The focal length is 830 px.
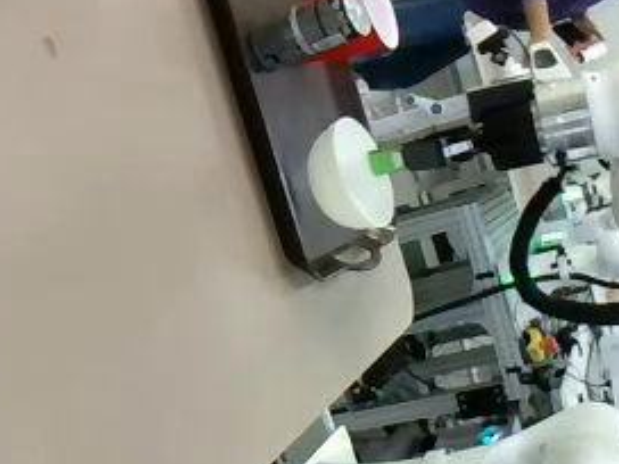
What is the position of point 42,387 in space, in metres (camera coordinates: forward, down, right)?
(0.535, 0.103, -0.183)

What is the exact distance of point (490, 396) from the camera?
2105mm

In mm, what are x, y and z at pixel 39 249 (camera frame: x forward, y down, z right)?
(566, 10, -191)

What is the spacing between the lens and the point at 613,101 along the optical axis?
2.327 feet

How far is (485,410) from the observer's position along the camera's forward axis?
2115 millimetres

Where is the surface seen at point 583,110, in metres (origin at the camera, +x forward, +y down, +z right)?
(0.728, -0.116, 0.251)

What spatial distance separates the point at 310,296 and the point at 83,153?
0.419 metres

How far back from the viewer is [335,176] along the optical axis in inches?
35.90

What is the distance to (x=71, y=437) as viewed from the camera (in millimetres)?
551

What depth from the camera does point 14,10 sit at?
589mm

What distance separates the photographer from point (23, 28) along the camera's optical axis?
59.8 centimetres

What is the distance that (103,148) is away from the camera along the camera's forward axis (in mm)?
679

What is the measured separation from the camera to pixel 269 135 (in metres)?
0.867
